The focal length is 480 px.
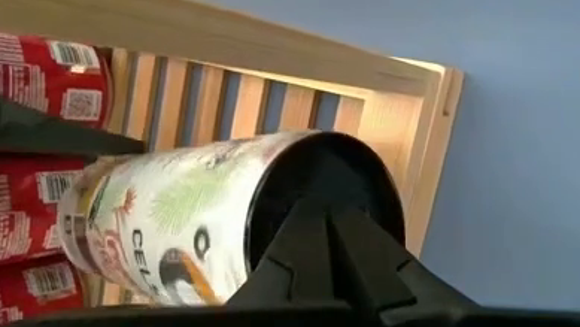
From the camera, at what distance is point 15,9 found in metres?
0.075

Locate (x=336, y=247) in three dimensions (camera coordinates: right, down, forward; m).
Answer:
(0.008, 0.015, 0.086)

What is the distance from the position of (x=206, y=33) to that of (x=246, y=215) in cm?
4.2

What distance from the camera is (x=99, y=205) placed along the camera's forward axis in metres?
0.169

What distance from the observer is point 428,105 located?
0.497 feet

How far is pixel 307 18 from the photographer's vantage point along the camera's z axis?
19.3 cm

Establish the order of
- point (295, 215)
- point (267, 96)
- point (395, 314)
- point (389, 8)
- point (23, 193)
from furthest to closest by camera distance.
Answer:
point (23, 193) → point (267, 96) → point (389, 8) → point (295, 215) → point (395, 314)

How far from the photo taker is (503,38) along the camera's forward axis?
149 millimetres

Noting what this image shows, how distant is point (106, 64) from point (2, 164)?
7.5 cm

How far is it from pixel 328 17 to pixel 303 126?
0.143 feet

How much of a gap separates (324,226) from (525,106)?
9.1 centimetres

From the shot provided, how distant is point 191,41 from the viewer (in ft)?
0.313

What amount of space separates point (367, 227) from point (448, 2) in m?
0.102

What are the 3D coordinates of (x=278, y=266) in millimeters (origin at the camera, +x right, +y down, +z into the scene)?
(-2, 15, 73)

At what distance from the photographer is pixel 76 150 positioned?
18.8 cm

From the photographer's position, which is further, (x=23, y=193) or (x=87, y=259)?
(x=23, y=193)

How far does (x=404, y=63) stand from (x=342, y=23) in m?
0.050

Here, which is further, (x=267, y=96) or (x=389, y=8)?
(x=267, y=96)

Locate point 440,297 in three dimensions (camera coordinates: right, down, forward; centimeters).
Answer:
(2.0, 1.7, 6.5)

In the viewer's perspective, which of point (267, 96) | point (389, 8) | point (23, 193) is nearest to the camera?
point (389, 8)

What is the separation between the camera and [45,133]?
0.180m

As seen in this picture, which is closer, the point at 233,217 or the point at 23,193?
the point at 233,217

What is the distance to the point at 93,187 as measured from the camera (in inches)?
7.02
